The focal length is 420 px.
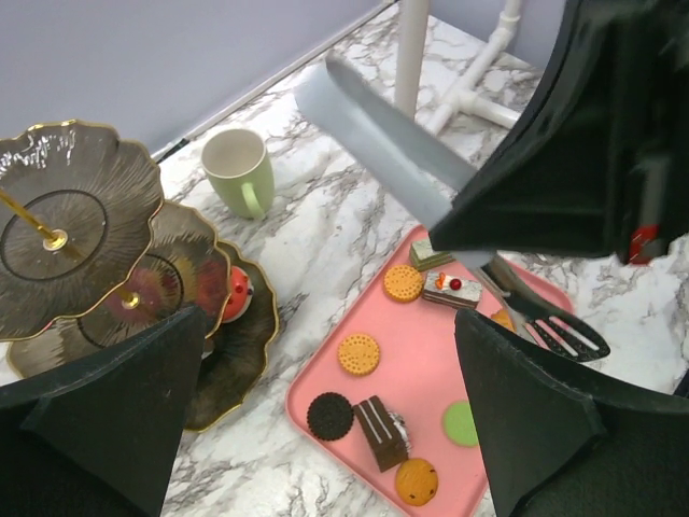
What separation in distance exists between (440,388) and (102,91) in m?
0.570

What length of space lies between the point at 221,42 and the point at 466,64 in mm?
406

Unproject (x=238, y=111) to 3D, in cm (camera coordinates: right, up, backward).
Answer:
(-18.0, 25.1, -69.2)

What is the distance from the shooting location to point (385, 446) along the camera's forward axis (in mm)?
397

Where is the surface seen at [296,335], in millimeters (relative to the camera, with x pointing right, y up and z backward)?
(-61, -85, -504)

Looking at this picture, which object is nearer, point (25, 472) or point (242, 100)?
point (25, 472)

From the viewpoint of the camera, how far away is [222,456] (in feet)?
1.453

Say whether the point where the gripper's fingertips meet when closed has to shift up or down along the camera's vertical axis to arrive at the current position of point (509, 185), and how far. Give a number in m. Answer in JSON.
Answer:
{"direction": "up", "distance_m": 0.052}

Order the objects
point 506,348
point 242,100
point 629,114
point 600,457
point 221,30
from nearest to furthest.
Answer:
1. point 600,457
2. point 506,348
3. point 629,114
4. point 221,30
5. point 242,100

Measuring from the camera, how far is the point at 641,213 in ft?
0.527

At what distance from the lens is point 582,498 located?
71 millimetres

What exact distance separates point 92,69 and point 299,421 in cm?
50.2

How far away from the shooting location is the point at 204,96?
66.9 centimetres

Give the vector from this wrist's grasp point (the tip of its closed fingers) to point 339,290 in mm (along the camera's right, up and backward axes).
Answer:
(-4, -14, -380)

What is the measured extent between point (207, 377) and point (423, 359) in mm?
247

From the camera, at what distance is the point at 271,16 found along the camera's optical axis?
0.668 metres

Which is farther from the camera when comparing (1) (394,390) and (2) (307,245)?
(2) (307,245)

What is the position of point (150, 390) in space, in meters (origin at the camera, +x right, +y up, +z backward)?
(-0.051, -0.033, -0.108)

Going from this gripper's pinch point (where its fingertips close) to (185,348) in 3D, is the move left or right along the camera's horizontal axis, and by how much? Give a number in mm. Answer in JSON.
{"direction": "left", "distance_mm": 44}

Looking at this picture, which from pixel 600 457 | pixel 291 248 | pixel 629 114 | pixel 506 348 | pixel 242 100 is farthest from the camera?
pixel 242 100

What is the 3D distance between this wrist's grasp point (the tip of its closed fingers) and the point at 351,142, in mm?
90

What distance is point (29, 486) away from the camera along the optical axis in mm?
68

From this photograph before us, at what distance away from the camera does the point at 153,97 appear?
609mm

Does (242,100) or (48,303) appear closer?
(48,303)

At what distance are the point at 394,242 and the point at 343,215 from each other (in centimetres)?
8.1

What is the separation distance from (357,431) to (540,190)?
1.139 feet

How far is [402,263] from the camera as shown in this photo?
1.769ft
